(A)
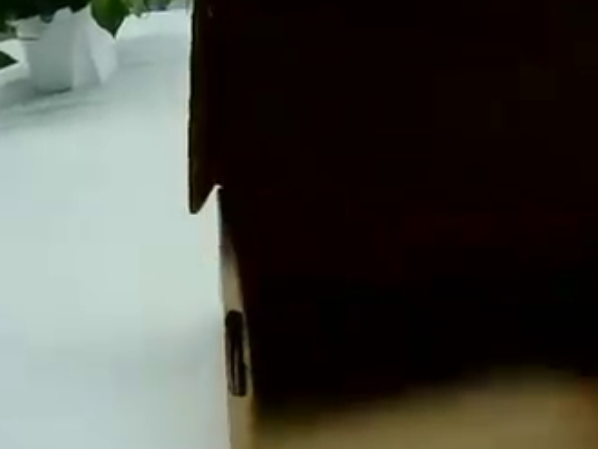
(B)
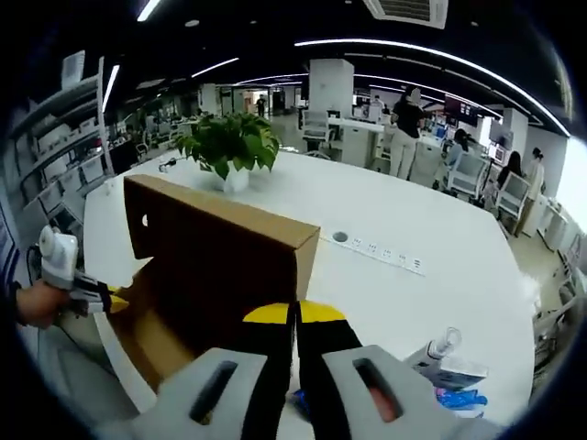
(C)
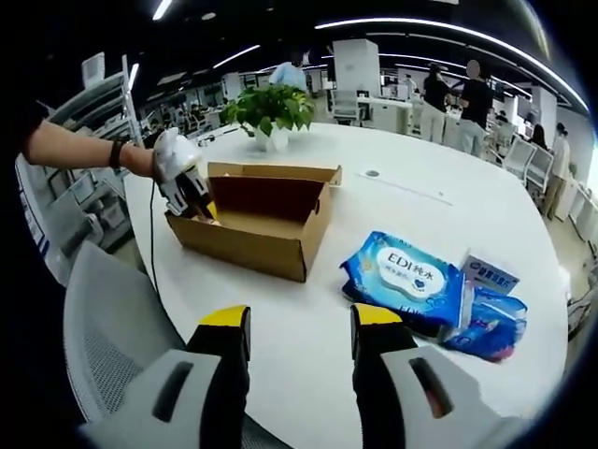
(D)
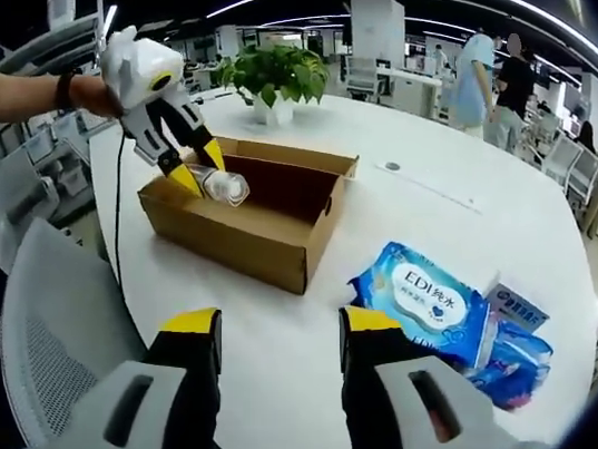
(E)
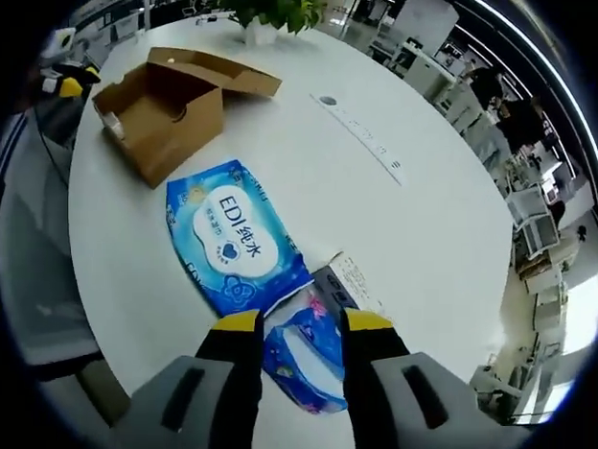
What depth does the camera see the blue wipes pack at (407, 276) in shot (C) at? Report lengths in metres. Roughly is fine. 0.23
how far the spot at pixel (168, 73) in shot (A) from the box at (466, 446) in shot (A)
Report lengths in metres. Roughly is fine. 0.54
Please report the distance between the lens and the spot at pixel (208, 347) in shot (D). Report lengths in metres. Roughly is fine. 0.07
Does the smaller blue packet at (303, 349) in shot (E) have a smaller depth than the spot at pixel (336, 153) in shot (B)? yes
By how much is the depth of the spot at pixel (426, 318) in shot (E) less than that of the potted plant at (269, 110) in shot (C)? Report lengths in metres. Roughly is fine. 0.39
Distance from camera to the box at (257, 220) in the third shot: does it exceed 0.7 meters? no
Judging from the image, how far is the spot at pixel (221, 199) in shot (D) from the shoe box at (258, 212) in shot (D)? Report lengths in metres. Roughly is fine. 0.17
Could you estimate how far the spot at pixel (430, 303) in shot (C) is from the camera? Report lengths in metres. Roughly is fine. 0.19
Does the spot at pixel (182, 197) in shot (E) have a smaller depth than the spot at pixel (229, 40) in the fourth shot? yes
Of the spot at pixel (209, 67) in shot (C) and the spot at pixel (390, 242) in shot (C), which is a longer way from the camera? spot at pixel (209, 67) in shot (C)
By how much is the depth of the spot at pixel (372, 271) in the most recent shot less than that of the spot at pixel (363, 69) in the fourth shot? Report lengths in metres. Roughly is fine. 2.41
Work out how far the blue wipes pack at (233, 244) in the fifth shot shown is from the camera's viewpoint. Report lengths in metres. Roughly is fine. 0.20
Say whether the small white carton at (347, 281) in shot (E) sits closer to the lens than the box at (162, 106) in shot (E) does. yes
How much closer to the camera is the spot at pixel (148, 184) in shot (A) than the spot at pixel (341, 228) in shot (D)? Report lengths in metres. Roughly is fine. 0.08
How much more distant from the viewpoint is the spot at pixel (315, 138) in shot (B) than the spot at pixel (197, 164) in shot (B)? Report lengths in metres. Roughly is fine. 2.07
